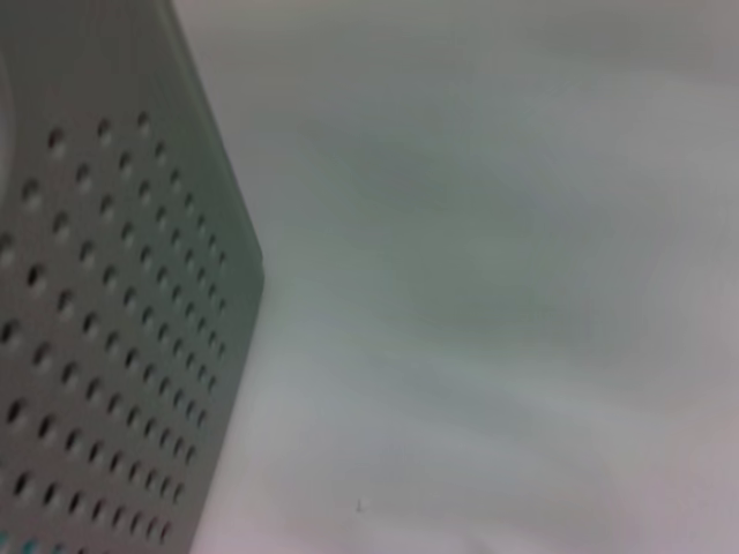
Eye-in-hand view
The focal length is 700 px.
Operator: The spot at (631, 52) is how far from the camera? A rough figure will do.
Robot: 29 centimeters.
Operator: Quick one: depth of the spot at (217, 157)? A rough figure will do.
Robot: 19 centimeters.
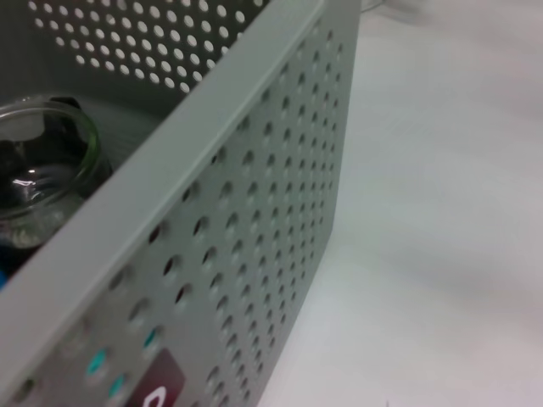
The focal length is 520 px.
Operator: The spot at (167, 142) is how far from the camera? A rough figure will do.
Robot: 8 centimeters.
Operator: Quick one: depth of the spot at (124, 36)? A rough figure will do.
Robot: 27 centimeters.
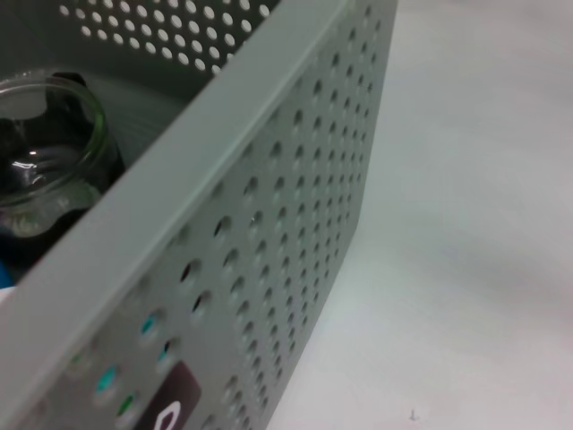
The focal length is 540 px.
Operator: The spot at (196, 308) is how far from the camera? A rough figure will do.
Robot: 10 centimeters.
Operator: Quick one: depth of the spot at (465, 272)? A rough figure will do.
Robot: 24 centimeters.
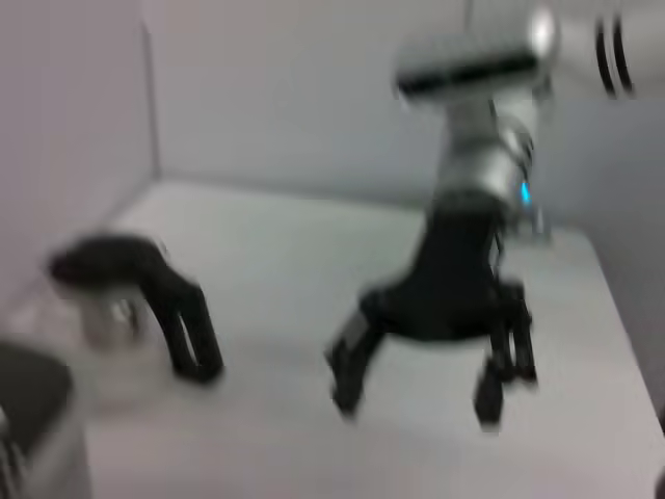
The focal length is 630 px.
Operator: The spot at (291, 245) is how far from the camera? A rough figure will do.
Robot: 76 centimeters.
Operator: Quick one: depth of the spot at (53, 377)? A rough figure will do.
Robot: 28 centimeters.
